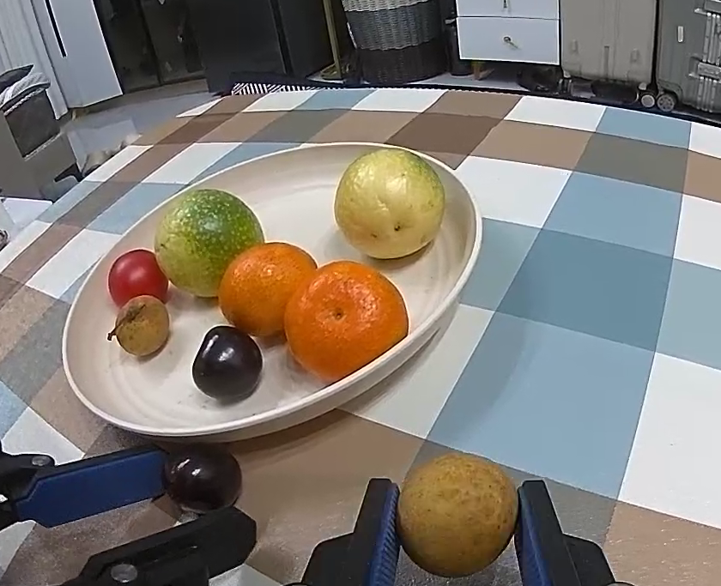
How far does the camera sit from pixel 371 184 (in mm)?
225

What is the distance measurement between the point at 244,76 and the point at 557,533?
8.302ft

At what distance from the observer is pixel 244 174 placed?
0.322 metres

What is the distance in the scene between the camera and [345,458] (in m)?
0.178

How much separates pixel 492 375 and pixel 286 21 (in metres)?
2.209

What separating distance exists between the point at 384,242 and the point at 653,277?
0.123 metres

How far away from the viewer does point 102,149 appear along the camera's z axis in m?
2.263

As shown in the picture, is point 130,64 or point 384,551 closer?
point 384,551

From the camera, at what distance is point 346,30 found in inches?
84.28

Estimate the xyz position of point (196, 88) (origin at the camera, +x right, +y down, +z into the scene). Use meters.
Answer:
(-0.922, -1.121, 2.635)

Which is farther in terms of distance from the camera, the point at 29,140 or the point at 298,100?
the point at 29,140

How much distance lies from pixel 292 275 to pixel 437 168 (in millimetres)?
107

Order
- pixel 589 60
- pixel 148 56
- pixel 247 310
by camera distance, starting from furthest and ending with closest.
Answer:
pixel 148 56 > pixel 589 60 > pixel 247 310

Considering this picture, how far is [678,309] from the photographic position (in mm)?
196

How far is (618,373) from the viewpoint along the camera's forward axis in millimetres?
179

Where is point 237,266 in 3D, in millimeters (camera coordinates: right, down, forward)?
(-50, -11, 208)

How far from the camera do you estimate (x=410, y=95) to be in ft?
1.469
